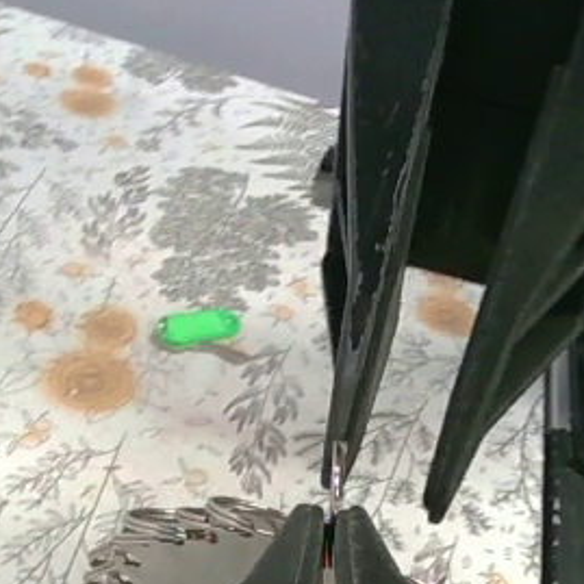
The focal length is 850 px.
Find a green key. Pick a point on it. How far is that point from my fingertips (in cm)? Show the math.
Where the fingertips would meet: pixel (324, 522), depth ≈ 14.9 cm
Green key: pixel (213, 324), depth ≈ 45.8 cm
Ahead = object depth - fingertip depth = 45.8 - 14.9 = 30.9 cm
Right of the fingertips ≈ -6.8 cm
Down from the fingertips ≈ -6.9 cm
Total distance = sqrt(ahead^2 + right^2 + down^2) = sqrt(30.9^2 + (-6.8)^2 + (-6.9)^2) = 32.4 cm
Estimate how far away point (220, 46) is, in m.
0.709
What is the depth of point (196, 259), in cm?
50.0
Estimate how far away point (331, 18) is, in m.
0.679
